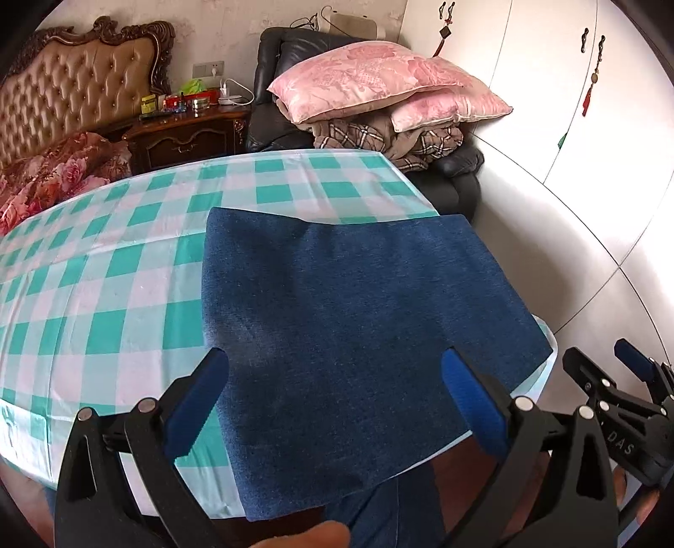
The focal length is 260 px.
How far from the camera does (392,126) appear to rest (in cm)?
74.5

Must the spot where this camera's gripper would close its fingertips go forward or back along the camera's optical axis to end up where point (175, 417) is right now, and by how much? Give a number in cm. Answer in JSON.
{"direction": "back", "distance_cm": 7.0}

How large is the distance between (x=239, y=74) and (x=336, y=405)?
1560mm

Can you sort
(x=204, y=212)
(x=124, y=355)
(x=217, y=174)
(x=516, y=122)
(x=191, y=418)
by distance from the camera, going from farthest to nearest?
(x=516, y=122)
(x=217, y=174)
(x=204, y=212)
(x=124, y=355)
(x=191, y=418)

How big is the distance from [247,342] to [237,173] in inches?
14.47

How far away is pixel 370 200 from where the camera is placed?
414mm

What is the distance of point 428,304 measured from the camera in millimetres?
241

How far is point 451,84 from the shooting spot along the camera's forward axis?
1.959 ft

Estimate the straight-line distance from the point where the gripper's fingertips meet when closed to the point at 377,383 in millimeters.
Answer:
77

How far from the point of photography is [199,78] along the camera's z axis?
93.9 cm

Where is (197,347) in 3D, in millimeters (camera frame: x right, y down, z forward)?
(-131, 66, 215)

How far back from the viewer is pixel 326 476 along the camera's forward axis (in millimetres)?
129

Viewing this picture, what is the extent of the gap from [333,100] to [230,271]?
2.041 feet

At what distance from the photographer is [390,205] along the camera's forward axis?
41.2cm

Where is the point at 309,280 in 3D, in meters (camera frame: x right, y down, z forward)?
(-0.025, 0.003, 0.247)

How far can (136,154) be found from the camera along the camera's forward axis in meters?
0.776

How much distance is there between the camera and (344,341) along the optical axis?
8.21 inches

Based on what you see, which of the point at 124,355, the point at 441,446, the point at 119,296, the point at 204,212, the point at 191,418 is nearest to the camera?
the point at 191,418

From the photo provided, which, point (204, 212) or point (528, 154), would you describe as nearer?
point (204, 212)

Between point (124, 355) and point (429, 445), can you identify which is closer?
point (429, 445)

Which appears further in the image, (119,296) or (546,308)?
(546,308)

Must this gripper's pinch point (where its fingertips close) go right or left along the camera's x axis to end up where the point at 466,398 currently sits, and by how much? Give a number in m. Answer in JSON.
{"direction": "right", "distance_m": 0.051}

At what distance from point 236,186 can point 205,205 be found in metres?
0.072

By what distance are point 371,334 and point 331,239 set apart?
0.115 m

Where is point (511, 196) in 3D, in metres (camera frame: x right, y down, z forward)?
(0.680, -0.318, 0.810)

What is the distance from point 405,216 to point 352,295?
210 mm

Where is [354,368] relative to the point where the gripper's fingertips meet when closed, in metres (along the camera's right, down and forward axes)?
(0.014, 0.035, 0.062)
